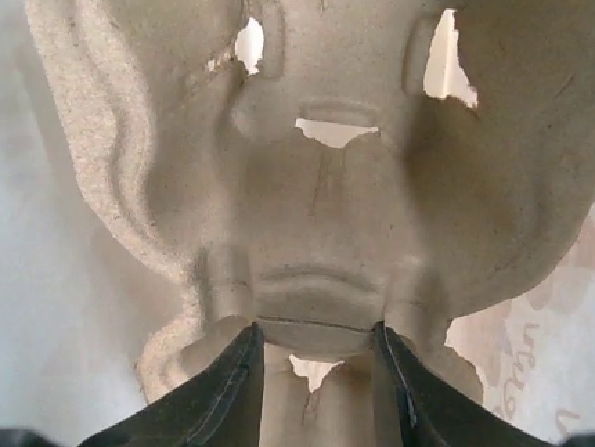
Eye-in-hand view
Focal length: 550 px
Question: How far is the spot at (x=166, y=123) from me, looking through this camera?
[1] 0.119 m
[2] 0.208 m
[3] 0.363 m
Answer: [1] 0.119 m

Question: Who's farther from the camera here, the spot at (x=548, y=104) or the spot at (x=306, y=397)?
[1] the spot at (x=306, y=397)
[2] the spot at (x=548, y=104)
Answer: [1] the spot at (x=306, y=397)

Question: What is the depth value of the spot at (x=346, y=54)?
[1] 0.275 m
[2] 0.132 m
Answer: [2] 0.132 m

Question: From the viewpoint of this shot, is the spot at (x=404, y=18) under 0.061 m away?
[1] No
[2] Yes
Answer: [1] No

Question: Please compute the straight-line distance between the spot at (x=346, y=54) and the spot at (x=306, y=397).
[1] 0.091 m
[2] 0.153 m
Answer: [1] 0.091 m

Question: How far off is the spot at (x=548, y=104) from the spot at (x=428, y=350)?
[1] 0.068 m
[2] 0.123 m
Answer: [1] 0.068 m

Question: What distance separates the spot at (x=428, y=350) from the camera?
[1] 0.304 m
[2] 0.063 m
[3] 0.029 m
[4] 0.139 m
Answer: [4] 0.139 m

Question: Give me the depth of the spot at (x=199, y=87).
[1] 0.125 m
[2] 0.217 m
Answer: [1] 0.125 m

